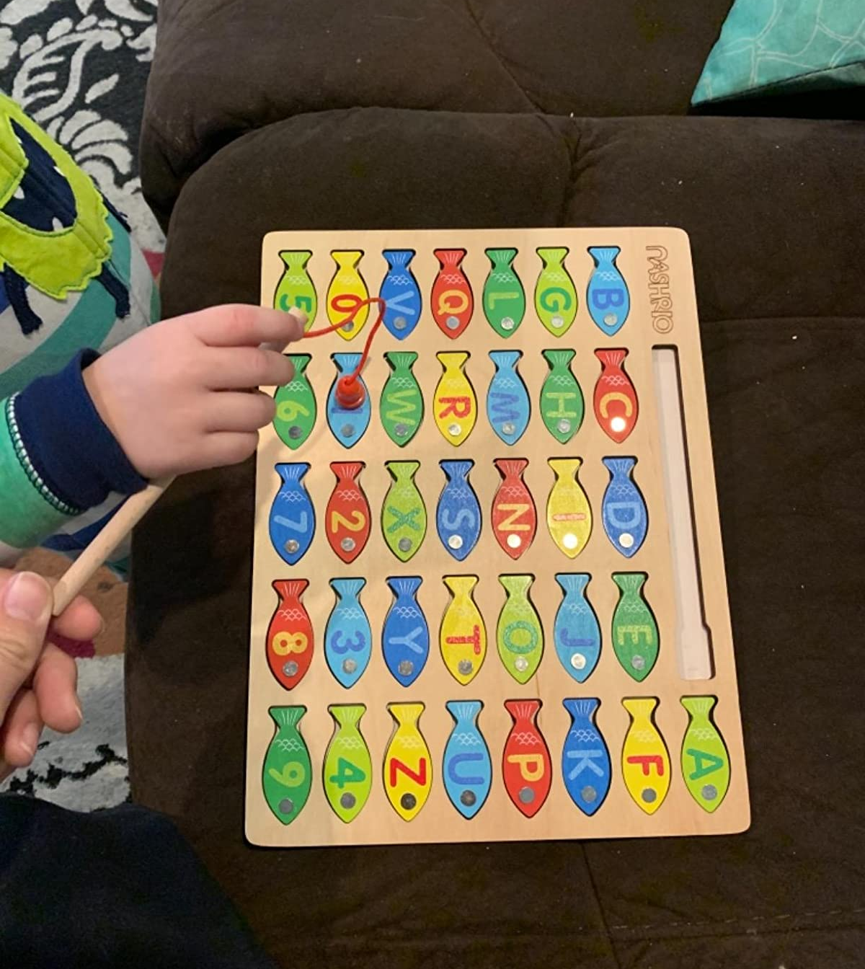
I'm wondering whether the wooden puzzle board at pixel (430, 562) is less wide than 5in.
no
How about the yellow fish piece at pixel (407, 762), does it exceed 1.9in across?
no
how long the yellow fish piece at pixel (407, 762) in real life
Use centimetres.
5.6
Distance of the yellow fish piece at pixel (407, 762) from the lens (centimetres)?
64.2
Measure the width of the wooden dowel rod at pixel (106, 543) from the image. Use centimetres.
0.9
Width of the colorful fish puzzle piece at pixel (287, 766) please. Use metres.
0.023
